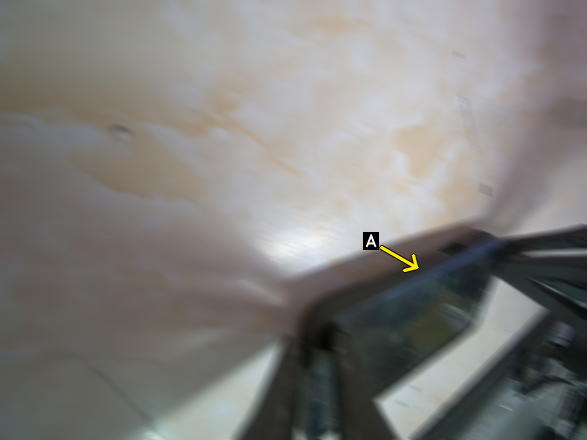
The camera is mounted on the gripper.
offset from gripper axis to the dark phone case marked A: Right: 5 cm and up: 1 cm.
